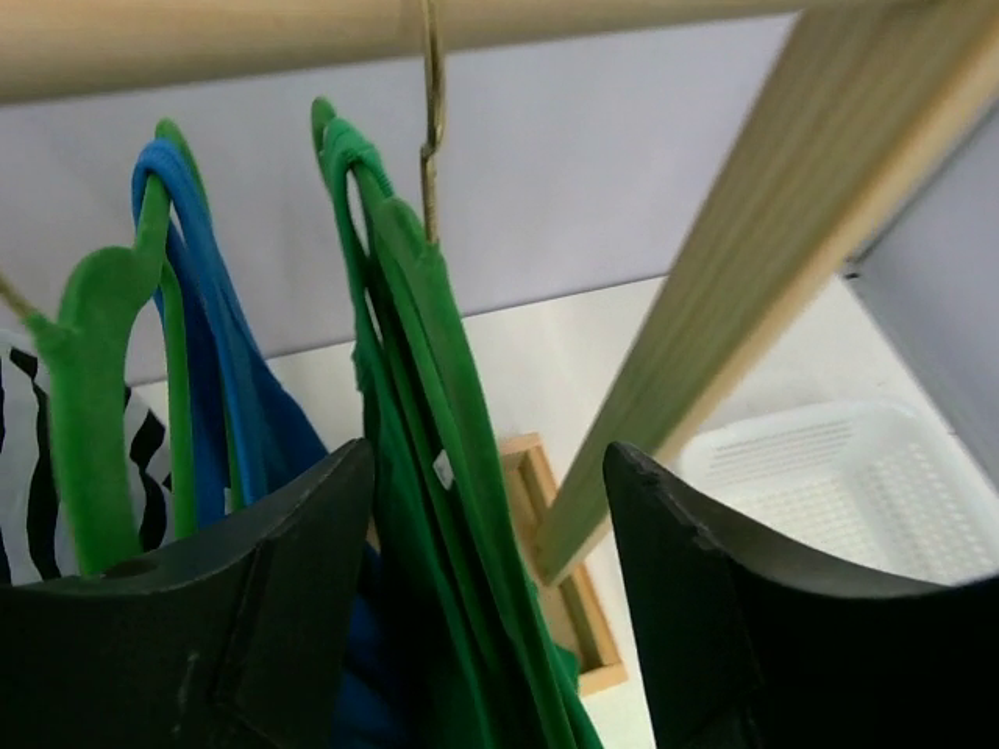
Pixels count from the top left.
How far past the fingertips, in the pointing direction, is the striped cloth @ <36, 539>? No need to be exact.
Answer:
0.03 metres
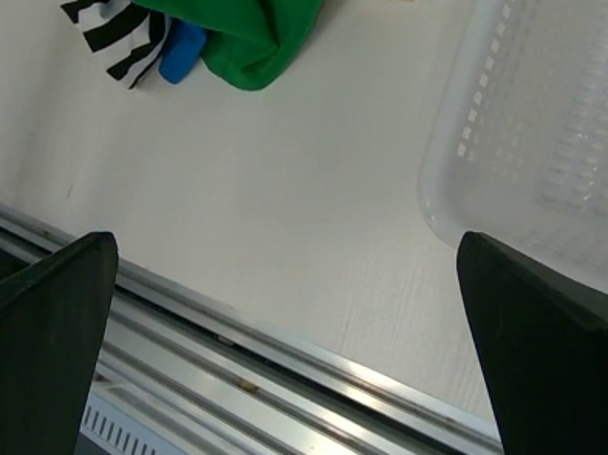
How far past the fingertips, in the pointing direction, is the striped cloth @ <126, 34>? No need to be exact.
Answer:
0.34 metres
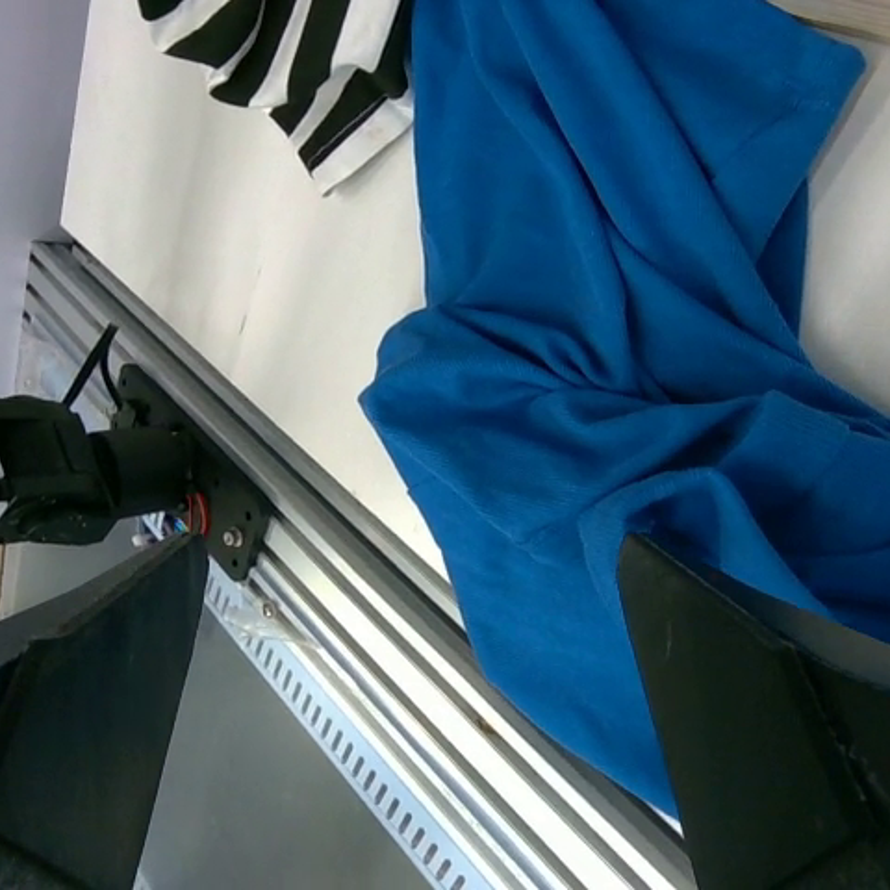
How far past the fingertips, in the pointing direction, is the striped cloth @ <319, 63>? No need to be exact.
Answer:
0.26 metres
